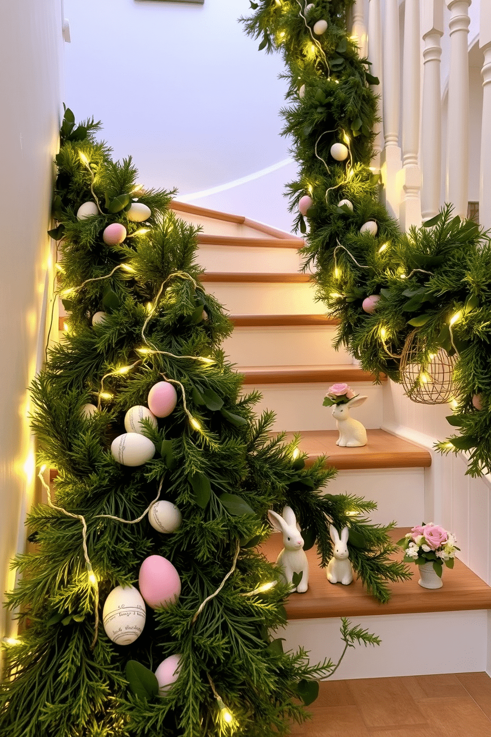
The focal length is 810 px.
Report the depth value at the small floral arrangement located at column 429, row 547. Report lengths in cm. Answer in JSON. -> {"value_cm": 204.7}
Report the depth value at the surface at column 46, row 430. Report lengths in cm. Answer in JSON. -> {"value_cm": 176.9}
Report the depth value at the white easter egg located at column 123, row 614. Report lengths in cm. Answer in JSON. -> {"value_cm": 158.3}
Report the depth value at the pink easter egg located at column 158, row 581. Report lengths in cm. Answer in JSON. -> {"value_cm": 163.5}
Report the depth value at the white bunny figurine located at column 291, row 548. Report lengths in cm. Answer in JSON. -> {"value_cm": 196.9}
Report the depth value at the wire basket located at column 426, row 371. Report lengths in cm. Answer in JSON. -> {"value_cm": 208.5}
